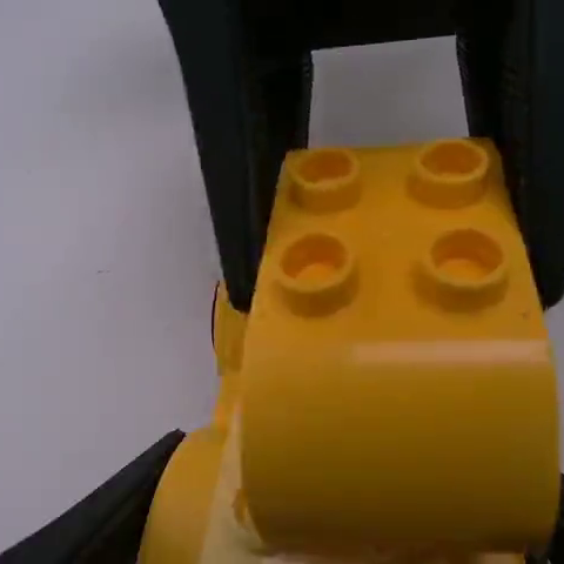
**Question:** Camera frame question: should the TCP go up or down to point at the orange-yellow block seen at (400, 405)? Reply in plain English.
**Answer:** In this camera frame, the fingers aim at the orange-yellow block seen at (400, 405) once they move up.

